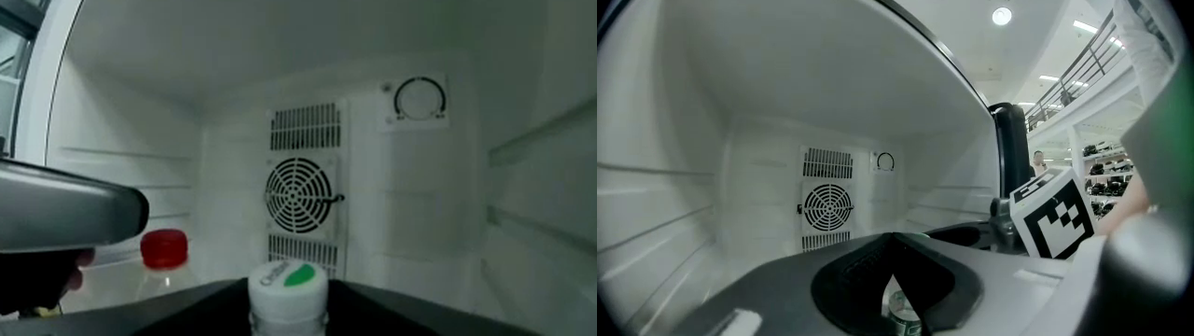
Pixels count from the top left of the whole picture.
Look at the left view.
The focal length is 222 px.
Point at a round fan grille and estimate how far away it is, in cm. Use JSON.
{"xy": [303, 193], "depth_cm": 22.7}
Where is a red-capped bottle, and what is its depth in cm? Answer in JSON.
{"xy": [163, 249], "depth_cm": 12.6}
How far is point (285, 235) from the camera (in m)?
0.25
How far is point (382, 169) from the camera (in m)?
0.20
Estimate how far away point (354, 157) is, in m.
0.21
